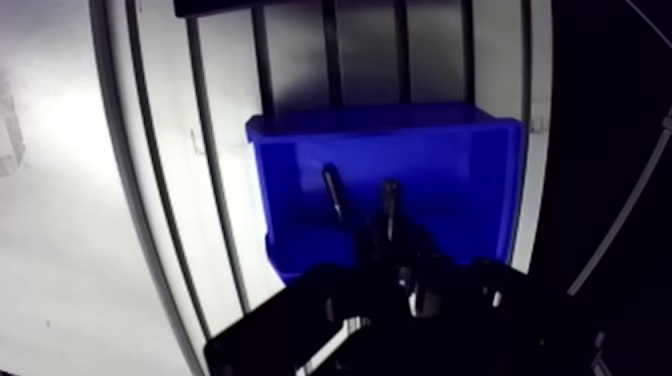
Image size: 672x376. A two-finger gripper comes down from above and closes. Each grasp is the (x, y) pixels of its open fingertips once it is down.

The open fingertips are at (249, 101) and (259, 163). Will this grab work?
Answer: No

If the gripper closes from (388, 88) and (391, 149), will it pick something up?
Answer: Yes

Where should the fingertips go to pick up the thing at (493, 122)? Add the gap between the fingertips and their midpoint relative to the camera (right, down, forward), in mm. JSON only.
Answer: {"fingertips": [[379, 98], [381, 141]], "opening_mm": 27, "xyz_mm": [36, -44, 231]}

